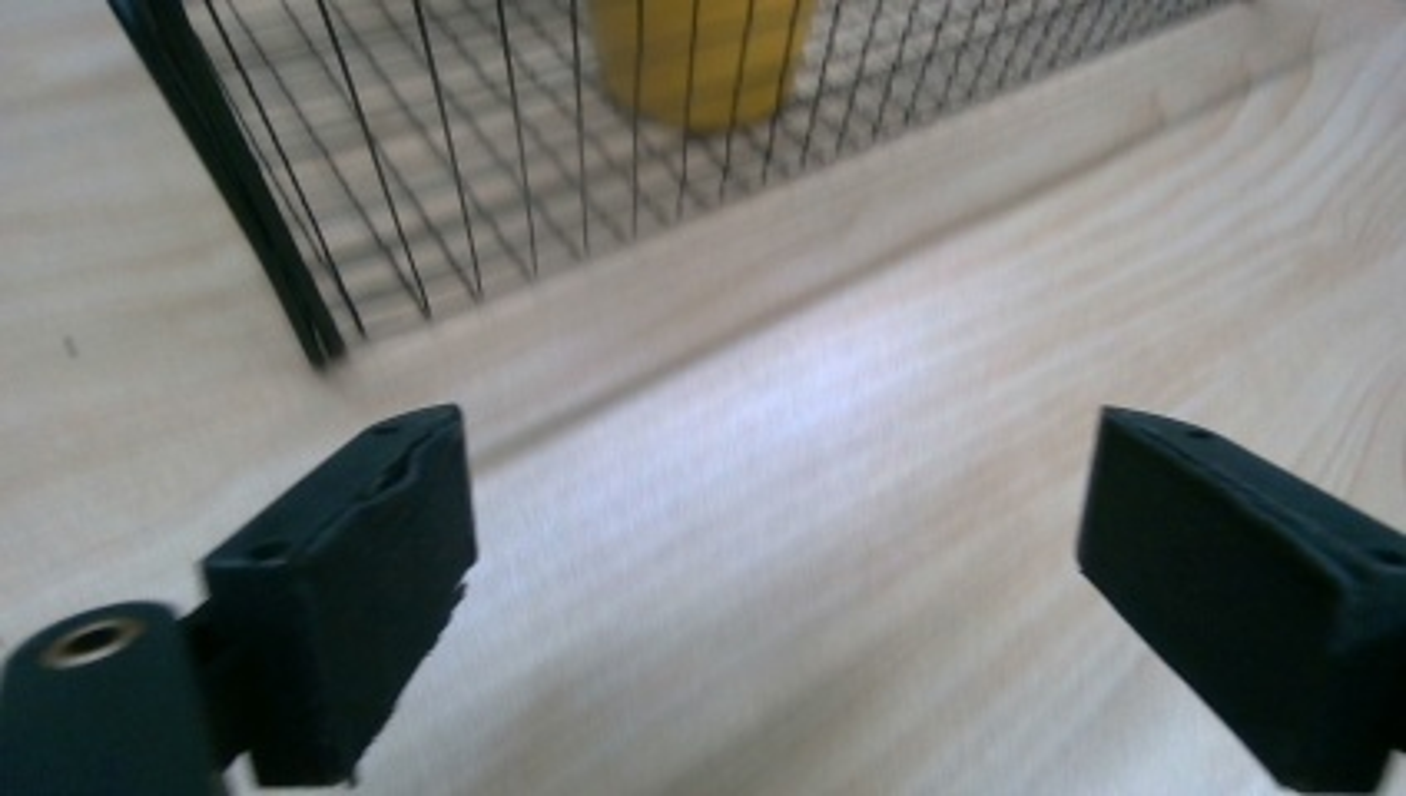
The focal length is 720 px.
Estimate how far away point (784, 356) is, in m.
0.166
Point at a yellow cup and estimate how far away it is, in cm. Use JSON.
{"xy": [701, 64], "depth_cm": 19.2}
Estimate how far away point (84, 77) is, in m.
0.195
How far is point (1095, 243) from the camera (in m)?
0.198
